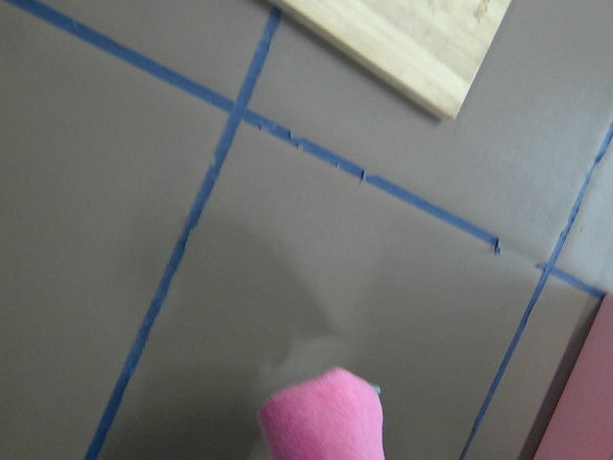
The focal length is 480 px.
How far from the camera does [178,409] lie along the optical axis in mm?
423

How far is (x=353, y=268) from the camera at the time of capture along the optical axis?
45.9 cm

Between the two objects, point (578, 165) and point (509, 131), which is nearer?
point (509, 131)

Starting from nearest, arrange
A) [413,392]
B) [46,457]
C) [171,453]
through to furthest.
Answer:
[46,457]
[171,453]
[413,392]

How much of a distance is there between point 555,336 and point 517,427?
120mm

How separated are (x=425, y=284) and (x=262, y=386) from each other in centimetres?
19.1

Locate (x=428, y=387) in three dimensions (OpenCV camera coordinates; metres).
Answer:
(0.133, 0.171, 0.522)

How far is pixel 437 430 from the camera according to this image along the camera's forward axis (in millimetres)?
538

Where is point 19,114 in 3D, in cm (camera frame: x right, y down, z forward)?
(-19.9, -8.0, 33.7)

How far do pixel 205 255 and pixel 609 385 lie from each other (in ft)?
1.571

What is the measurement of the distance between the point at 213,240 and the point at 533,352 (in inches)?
16.02

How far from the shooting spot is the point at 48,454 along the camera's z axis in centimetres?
38.9

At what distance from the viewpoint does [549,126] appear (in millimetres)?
512

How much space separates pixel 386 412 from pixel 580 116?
38.1 centimetres

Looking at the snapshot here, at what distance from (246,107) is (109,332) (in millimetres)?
211

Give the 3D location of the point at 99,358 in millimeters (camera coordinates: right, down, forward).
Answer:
(-166, 103, 389)

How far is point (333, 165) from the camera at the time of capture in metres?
0.431

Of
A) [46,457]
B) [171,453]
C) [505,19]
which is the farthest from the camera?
[505,19]

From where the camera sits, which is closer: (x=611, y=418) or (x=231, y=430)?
(x=231, y=430)

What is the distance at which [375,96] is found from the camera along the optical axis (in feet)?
1.417

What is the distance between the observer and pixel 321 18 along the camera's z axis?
386 mm

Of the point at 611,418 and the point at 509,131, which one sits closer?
the point at 509,131

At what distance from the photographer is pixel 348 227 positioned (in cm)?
44.9
